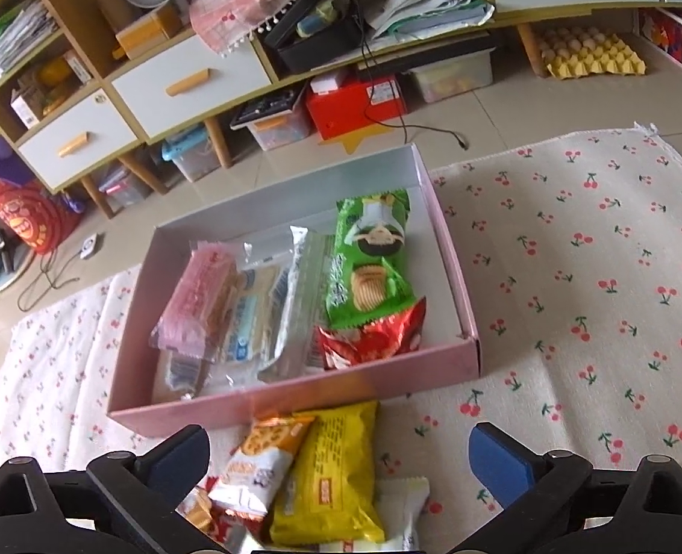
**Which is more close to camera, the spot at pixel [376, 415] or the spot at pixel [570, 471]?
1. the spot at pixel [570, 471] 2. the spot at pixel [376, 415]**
1.

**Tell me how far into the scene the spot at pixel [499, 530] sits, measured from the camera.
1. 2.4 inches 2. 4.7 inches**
1.

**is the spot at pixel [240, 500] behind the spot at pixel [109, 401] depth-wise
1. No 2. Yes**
1.

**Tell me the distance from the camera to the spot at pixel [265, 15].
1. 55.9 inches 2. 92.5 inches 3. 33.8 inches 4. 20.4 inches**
3.

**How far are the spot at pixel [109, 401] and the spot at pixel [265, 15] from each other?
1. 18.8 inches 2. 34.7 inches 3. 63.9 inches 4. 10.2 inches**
2.

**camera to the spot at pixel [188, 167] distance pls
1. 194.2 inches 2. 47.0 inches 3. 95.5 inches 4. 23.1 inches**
2.

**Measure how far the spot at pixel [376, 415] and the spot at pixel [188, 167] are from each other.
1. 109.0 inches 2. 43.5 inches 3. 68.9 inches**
2.

